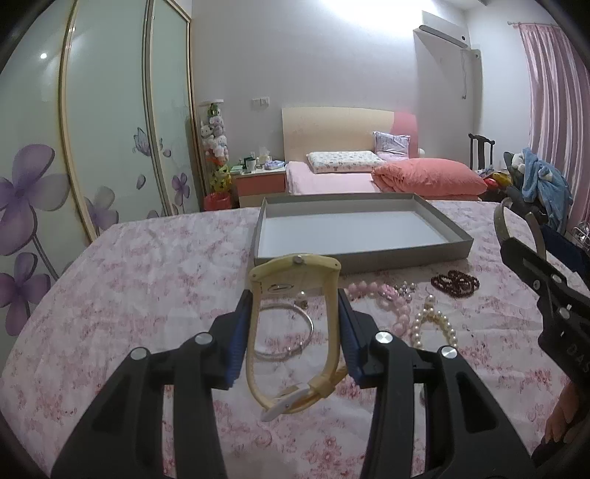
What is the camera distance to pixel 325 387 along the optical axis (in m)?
0.090

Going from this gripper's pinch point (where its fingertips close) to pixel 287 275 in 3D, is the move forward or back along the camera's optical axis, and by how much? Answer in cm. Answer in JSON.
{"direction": "back", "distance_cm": 2.2}

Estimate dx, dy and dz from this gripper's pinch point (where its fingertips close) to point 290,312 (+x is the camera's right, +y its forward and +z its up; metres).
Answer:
(-0.004, 0.099, -0.041)

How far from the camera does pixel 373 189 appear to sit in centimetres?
146.4

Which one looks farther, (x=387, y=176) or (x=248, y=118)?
(x=248, y=118)

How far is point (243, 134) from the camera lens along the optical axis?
2021mm

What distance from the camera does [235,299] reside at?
249mm

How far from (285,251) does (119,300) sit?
255 mm

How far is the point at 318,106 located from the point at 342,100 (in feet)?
0.889

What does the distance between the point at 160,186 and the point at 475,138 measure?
3.096 metres

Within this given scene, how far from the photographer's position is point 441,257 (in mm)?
274

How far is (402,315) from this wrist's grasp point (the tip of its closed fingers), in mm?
136

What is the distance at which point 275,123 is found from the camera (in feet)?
6.568

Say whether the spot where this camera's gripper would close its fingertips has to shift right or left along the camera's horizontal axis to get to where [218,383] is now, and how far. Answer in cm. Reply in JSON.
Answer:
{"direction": "left", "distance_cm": 2.4}

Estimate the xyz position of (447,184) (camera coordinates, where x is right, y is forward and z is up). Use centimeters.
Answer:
(90.0, 109.0, 33.4)

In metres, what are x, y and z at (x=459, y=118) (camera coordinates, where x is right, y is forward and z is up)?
(2.097, 1.999, 1.551)

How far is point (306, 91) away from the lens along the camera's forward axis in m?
1.861

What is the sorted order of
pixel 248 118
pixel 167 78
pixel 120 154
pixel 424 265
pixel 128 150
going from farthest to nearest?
1. pixel 248 118
2. pixel 167 78
3. pixel 128 150
4. pixel 120 154
5. pixel 424 265

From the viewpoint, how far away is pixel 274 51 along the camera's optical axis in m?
1.621

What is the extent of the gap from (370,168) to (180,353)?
1.976m

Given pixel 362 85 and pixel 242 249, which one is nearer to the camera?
pixel 242 249

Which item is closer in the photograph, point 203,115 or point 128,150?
point 128,150

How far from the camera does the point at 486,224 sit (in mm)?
377

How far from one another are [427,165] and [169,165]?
5.871 feet

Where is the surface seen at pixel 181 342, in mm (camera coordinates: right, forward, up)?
(-114, 191, -102)

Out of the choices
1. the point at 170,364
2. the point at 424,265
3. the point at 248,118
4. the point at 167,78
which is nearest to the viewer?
the point at 170,364

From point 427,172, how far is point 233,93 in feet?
6.048
